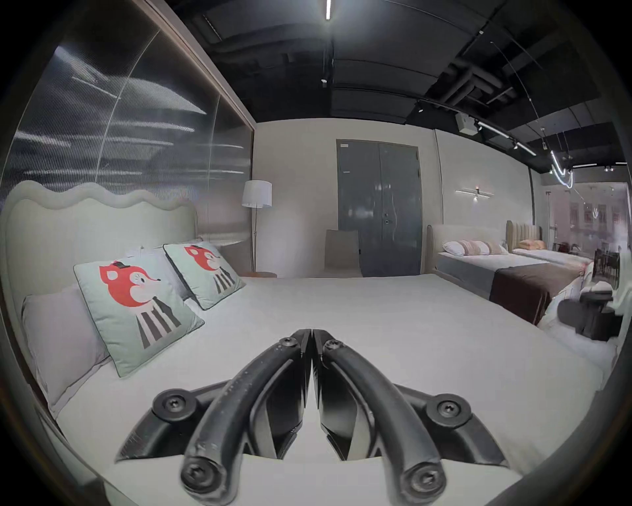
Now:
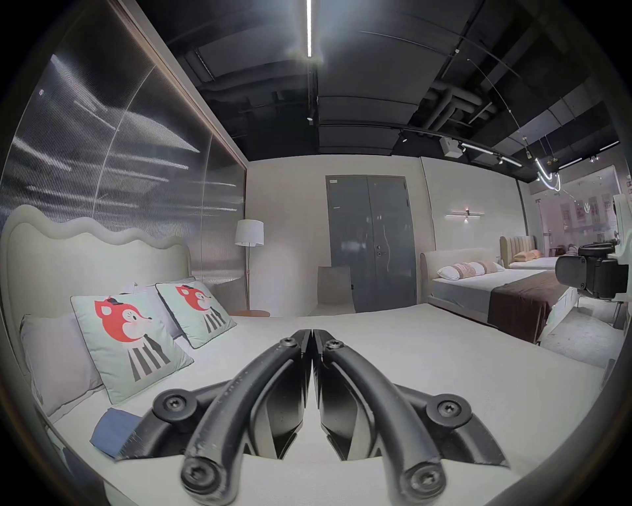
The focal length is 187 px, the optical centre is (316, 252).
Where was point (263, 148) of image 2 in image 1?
[271, 108]
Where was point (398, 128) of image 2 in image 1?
[414, 98]
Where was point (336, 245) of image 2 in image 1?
[344, 210]
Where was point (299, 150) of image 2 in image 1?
[310, 112]
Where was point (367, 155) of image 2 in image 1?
[380, 122]
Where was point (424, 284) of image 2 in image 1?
[429, 256]
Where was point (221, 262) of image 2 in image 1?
[227, 224]
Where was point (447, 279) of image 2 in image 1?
[452, 254]
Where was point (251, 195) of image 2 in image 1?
[259, 156]
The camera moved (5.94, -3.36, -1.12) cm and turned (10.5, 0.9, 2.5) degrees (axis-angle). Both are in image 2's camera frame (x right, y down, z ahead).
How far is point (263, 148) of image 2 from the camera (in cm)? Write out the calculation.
Match in image 1: (271, 108)
Lens distortion: too large to triangulate
Estimated depth ≈ 303.6 cm
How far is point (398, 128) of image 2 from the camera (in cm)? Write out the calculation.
Match in image 1: (414, 98)
Lens distortion: too large to triangulate
Estimated depth ≈ 220.0 cm
